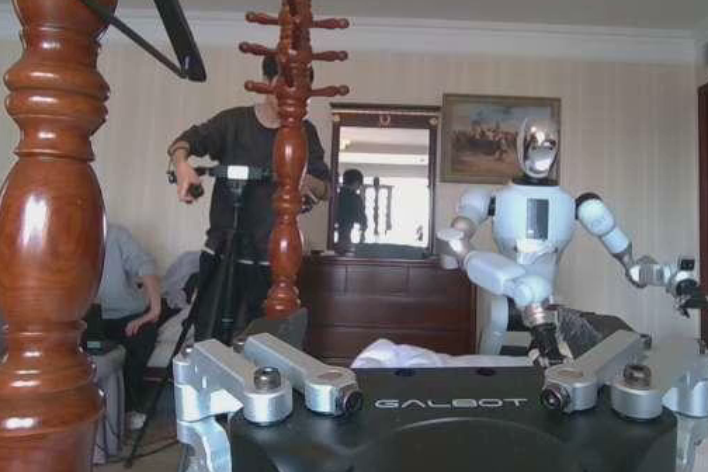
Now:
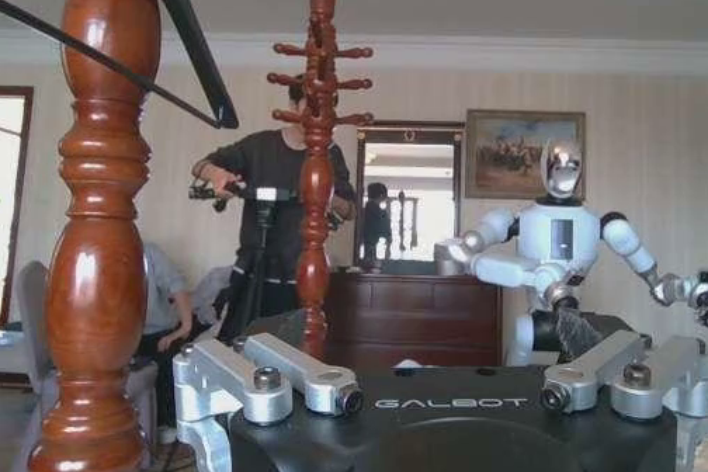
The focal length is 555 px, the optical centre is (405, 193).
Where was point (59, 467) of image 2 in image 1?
[6, 424]
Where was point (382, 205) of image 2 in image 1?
[357, 192]
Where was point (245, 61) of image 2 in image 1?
[218, 40]
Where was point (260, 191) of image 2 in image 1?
[232, 169]
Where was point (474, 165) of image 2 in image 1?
[449, 149]
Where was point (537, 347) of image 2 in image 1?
[511, 327]
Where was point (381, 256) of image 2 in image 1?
[355, 240]
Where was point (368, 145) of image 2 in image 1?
[343, 129]
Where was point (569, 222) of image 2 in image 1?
[545, 202]
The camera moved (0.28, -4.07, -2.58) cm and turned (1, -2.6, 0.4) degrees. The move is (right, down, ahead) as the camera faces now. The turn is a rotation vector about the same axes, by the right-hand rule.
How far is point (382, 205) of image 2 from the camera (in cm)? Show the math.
In image 1: (357, 192)
Lens distortion: small
With the camera's turn undone = (357, 192) rotated by (-1, 2.6, -0.4) degrees = (382, 202)
Parallax in y = 202 - 205 = -3 px, too small to triangulate
Estimated depth ≈ 375.1 cm
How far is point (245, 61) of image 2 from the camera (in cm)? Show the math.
In image 1: (218, 40)
Lens distortion: small
With the camera's turn undone = (218, 40) rotated by (-1, 2.6, -0.4) degrees = (245, 54)
Parallax in y = 54 - 61 = -7 px, too small to triangulate
Estimated depth ≈ 393.5 cm
